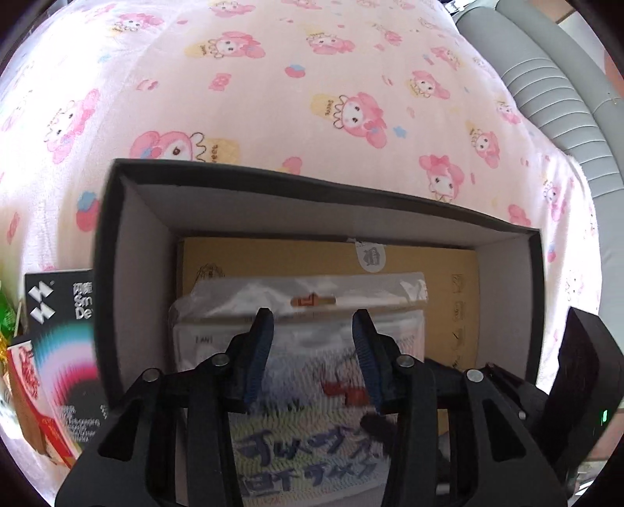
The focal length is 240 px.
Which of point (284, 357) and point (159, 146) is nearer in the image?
point (284, 357)

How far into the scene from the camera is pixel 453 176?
0.27 metres

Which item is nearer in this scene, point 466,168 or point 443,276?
point 443,276

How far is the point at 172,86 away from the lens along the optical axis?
0.17m

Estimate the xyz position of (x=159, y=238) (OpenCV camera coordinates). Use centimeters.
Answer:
(-7.4, -0.8, 10.1)

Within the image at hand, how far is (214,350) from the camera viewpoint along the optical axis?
11.8 cm

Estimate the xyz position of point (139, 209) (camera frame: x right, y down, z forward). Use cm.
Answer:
(-6.7, -1.7, 7.5)

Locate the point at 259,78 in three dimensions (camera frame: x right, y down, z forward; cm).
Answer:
(-5.6, -19.2, 20.6)

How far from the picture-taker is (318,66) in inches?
9.39

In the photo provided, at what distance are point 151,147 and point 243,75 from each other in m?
0.13

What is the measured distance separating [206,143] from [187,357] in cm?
16.3

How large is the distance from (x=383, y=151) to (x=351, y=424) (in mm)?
254

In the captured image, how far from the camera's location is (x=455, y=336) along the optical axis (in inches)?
7.71

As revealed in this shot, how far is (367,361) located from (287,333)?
6.0 cm

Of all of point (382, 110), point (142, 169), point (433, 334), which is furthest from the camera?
point (382, 110)

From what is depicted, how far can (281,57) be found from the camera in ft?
0.74

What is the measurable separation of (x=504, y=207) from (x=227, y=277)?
1.258ft

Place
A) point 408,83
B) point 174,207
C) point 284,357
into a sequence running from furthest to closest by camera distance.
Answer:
point 408,83, point 284,357, point 174,207

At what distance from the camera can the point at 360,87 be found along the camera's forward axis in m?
0.25

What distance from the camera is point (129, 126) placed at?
147 mm

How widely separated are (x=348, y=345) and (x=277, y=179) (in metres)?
0.11

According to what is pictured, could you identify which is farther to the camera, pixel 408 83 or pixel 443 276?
pixel 408 83

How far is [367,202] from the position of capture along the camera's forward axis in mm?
95
